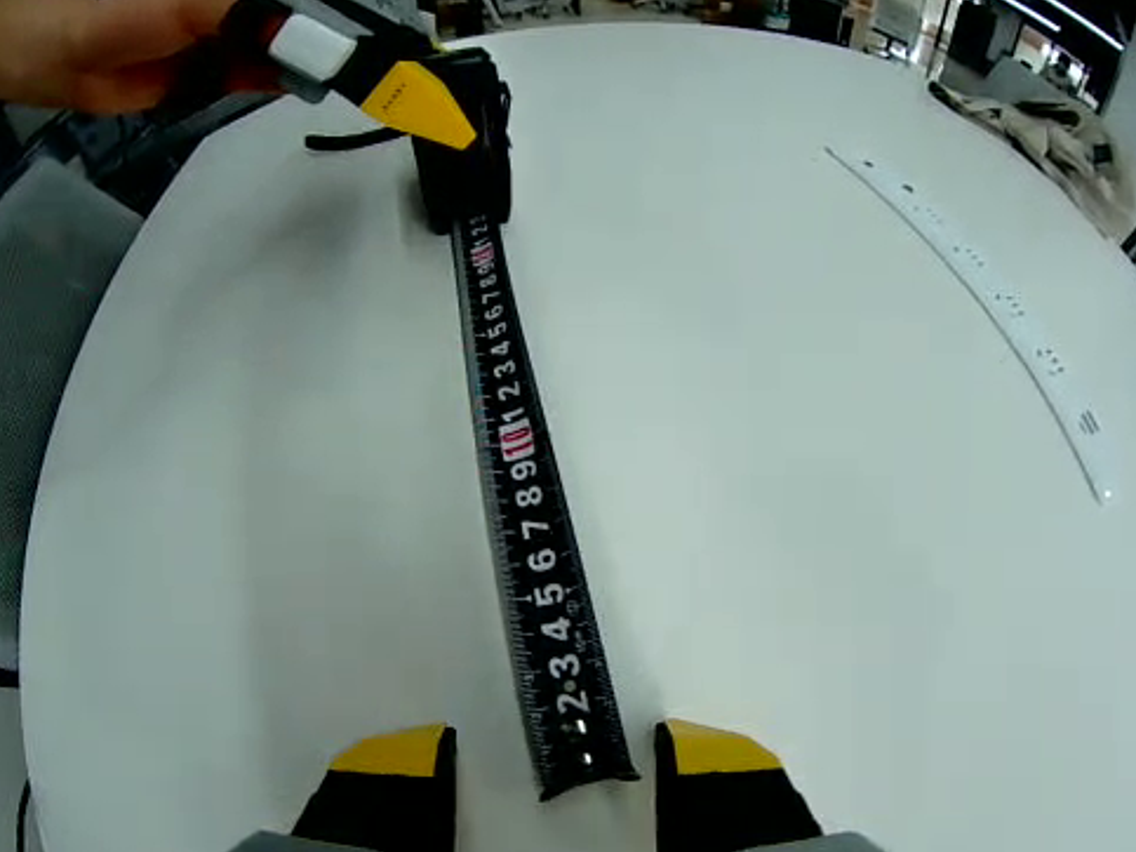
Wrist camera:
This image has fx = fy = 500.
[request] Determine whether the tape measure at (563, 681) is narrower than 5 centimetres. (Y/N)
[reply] Y
